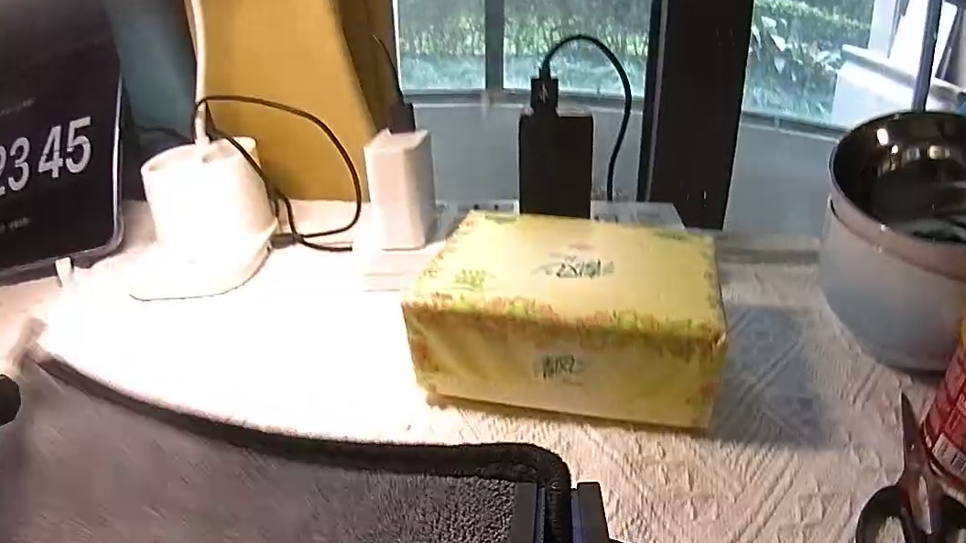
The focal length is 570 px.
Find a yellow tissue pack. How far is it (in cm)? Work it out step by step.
Location: (558, 315)
Edges: (403, 298), (725, 333)
Size in the image = sqrt((725 - 403)**2 + (333 - 298)**2) = 324 px
True size ~ 11.8 cm
Distance from the camera = focal length * true size / size in the image = 570 * 11.8 / 324 = 20.8 cm
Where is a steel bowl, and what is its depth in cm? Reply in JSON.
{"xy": [950, 195], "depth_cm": 22.2}
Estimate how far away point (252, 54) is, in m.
0.280
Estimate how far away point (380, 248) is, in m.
0.297
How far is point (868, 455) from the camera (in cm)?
20.6
